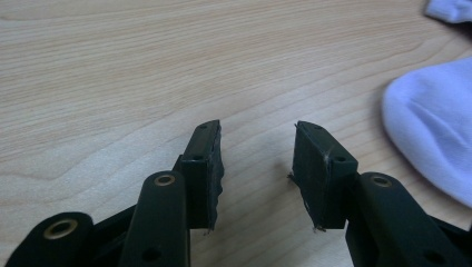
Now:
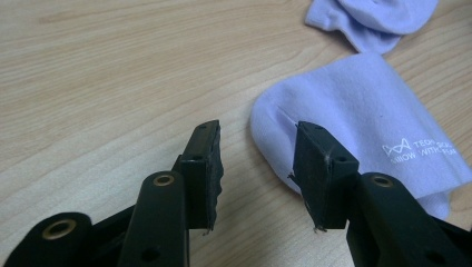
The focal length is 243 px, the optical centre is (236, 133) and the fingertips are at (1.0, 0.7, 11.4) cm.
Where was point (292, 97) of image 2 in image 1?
[429, 88]
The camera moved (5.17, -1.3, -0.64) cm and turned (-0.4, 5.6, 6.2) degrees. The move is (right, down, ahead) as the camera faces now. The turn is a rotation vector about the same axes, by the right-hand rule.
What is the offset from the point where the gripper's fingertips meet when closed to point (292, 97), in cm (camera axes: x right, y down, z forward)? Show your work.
In image 1: (429, 88)
Lens distortion: small
With the camera's turn undone = (429, 88) rotated by (0.4, -5.6, -6.2) degrees = (388, 71)
Shift in x = 388 - 292 = 96 px
Pixels from centre = 388 - 236 = 152 px
Depth = (focal length * move right - pixels from centre * move ahead) / shift = (243 * 5.17 - 152 * (-0.64)) / 96 = (1256.31 - (-97.28)) / 96 = 1353.59 / 96 = 14.1 cm
Right of the camera = (x - centre x) * depth / focal length = (292 - 236) * 14.1 / 243 = 3.2 cm
Down from the camera = (y - centre y) * depth / focal length = (97 - 133) * 14.1 / 243 = -2.1 cm
Offset = (right, down, depth) - fingertips = (3.2, -2.1, 14.1) - (1.0, 0.7, 11.4) = (2.2, -2.8, 2.7) cm
Between the fingers? no
